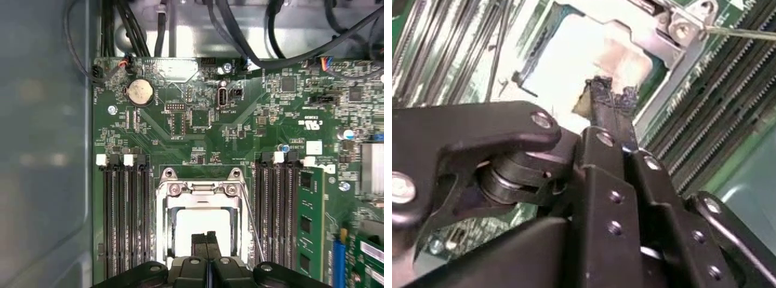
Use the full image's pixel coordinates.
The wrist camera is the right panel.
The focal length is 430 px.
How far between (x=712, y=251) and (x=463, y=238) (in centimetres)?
17.5

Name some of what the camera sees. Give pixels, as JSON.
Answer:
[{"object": "thin metal locking lever", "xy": [775, 39]}]

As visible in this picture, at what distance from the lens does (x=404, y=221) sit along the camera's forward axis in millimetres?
66

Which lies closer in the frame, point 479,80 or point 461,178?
point 461,178

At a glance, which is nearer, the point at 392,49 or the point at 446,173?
the point at 446,173

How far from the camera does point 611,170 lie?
10.8 cm

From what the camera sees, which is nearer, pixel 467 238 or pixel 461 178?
pixel 461 178

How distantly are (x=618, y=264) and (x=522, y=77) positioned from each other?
0.412 ft

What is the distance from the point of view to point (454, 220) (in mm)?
98

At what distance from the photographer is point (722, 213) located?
119mm

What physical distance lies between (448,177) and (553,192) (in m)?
0.032

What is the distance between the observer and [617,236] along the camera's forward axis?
81 mm

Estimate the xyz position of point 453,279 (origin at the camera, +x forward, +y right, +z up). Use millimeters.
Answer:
(64, -20, -21)

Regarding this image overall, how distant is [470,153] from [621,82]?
0.347 feet

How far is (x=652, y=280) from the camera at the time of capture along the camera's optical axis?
8.6 centimetres

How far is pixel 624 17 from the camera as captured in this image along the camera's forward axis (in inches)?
6.77

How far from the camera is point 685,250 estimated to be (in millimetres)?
88

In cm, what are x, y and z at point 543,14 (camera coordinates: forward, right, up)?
(17.4, -1.6, 5.3)
